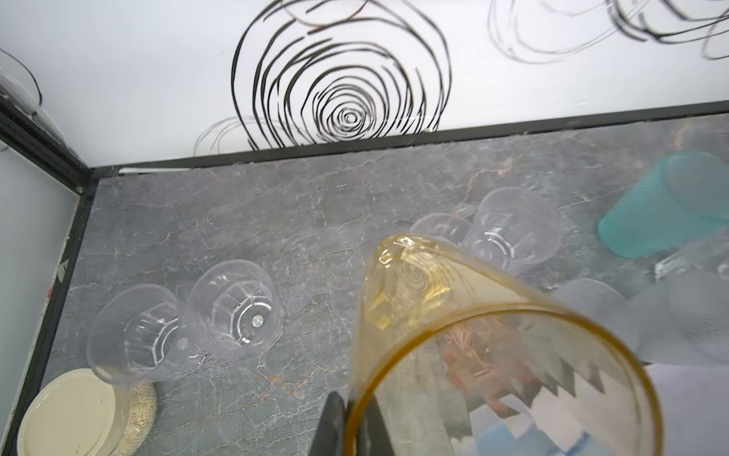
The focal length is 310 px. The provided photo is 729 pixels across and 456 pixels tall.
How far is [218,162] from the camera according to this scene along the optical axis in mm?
490

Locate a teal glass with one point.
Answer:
(668, 203)

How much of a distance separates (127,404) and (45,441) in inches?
2.37

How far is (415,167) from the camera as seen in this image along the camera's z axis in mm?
469

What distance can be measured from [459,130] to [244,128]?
0.34 m

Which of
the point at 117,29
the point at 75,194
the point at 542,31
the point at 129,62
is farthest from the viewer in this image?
the point at 75,194

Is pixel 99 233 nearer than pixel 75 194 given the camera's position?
Yes

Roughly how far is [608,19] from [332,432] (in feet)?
1.80

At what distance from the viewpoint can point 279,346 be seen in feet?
1.19

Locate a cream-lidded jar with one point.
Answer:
[67,422]

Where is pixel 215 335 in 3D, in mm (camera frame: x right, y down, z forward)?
(-176, 118, 363)

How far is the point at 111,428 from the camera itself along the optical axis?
26.1 cm

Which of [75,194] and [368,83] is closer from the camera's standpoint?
[368,83]

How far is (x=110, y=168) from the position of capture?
486 millimetres

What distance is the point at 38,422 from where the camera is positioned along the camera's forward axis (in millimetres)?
261

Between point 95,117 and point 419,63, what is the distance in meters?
0.46

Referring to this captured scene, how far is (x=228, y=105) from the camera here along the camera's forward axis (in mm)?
445

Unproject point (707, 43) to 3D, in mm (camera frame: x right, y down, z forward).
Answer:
(478, -242, 458)

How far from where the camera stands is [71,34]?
345 millimetres

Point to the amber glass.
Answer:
(479, 330)
